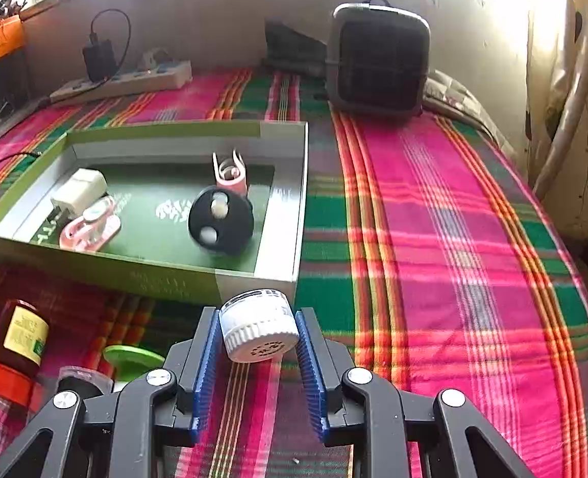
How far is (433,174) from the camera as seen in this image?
0.27 m

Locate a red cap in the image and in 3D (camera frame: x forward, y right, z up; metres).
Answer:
[8,383], at (0.096, -0.141, -0.075)

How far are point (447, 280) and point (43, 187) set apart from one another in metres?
0.35

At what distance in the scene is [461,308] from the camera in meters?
0.17

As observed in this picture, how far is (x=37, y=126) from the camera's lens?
35.1cm

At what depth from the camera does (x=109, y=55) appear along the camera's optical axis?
1.291ft

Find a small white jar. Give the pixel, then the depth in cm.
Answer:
(258, 326), 10.4 cm

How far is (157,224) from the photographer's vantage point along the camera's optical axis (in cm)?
20.8

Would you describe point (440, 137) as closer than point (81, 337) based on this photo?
No

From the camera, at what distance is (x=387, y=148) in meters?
0.30

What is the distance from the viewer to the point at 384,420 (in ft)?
0.21

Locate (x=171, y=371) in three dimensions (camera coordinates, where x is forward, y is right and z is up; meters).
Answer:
(0.078, -0.033, -0.037)

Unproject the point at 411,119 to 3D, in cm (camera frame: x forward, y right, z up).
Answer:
(36.2, 15.3, 15.0)

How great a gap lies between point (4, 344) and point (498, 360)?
0.906 feet

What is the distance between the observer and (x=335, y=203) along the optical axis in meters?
0.23

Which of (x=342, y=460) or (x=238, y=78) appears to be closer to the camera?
(x=342, y=460)

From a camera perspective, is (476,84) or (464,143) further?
(476,84)

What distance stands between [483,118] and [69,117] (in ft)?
2.04

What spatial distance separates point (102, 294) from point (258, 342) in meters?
0.12

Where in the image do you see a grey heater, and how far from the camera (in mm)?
(380, 60), 297 mm
